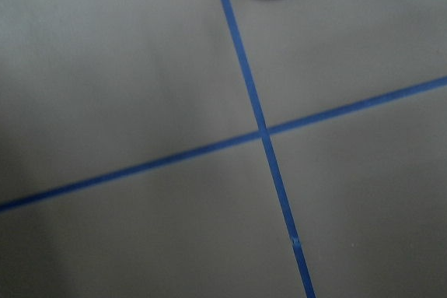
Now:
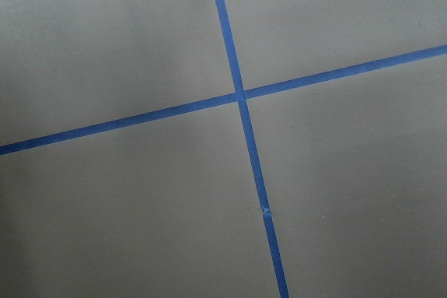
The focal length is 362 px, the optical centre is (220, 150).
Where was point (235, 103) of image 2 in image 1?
[260, 140]
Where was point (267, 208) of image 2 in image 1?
[296, 239]
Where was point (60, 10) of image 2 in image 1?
[89, 64]
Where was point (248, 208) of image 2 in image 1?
[278, 239]
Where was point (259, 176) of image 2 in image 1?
[286, 208]
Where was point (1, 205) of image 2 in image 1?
[47, 247]
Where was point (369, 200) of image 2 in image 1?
[397, 227]
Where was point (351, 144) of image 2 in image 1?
[376, 173]
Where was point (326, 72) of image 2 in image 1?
[346, 105]
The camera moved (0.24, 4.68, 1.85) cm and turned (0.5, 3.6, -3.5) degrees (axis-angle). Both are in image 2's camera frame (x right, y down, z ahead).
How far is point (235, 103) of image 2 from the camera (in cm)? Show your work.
Same point in image 1: (260, 140)
Lens distortion: small
Corrected for the turn = (260, 140) rotated by (-0.5, -3.6, 3.5) degrees = (238, 145)
Parallax in y = 145 - 103 = 42 px
Pixels from centre = 145 - 150 = -5 px
Depth = (focal length * move down - pixels from centre * move ahead) / parallax = (362 * 4.68 - (-5) * 1.85) / 42 = (1694.16 - (-9.25)) / 42 = 1703.41 / 42 = 40.6 cm
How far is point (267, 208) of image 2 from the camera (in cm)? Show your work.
Same point in image 1: (296, 239)
Lens distortion: small
Corrected for the turn = (296, 239) rotated by (-0.5, -3.6, 3.5) degrees = (267, 245)
Parallax in y = 245 - 208 = 37 px
Pixels from centre = 245 - 150 = 95 px
Depth = (focal length * move down - pixels from centre * move ahead) / parallax = (362 * 4.68 - 95 * 1.85) / 37 = (1694.16 - 175.75) / 37 = 1518.41 / 37 = 41.0 cm
